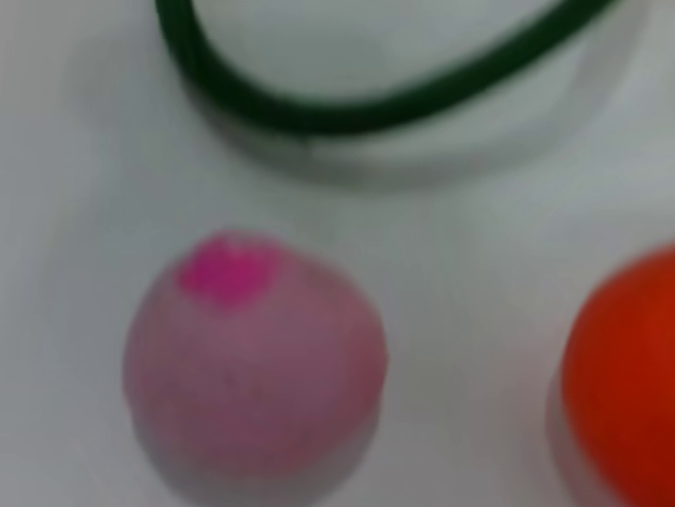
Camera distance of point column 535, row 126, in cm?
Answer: roughly 27.5 centimetres
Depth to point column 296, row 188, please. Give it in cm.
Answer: roughly 26.8 centimetres
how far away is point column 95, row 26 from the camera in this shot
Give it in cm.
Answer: roughly 28.4 centimetres
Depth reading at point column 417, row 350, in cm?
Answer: roughly 25.4 centimetres
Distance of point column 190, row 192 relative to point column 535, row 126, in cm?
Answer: roughly 9.6 centimetres
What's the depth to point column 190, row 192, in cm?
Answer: roughly 26.8 centimetres
